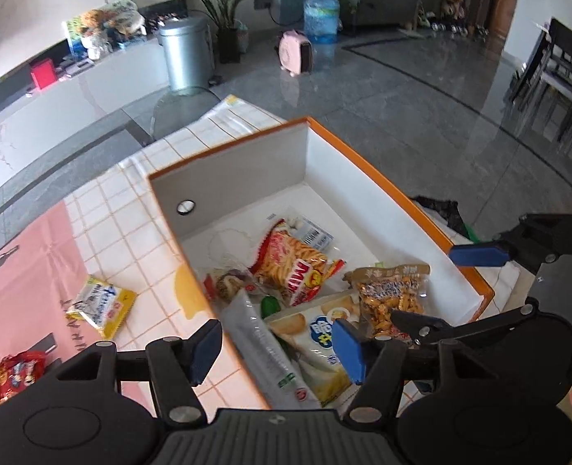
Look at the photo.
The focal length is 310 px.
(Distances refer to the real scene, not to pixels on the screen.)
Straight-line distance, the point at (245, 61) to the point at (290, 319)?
193.2 centimeters

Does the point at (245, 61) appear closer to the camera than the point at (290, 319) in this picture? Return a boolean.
false

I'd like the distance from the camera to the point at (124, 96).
139.0 centimeters

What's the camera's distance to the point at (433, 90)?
164.2 centimeters

